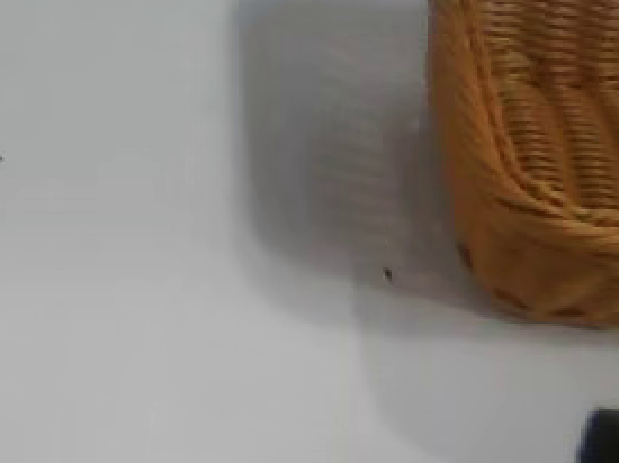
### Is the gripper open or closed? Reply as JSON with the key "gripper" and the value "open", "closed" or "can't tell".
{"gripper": "can't tell"}

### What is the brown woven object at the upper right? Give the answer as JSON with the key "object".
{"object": "wicker basket"}

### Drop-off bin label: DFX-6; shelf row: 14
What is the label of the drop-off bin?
DFX-6

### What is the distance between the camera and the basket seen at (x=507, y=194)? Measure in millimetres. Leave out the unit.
359

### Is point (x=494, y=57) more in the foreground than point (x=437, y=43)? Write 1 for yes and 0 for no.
0

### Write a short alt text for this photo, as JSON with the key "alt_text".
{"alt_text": "A brown wicker basket, partly in view, on a plain pale surface with soft shadows and a small dark speck."}

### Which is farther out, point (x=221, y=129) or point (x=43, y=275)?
point (x=221, y=129)

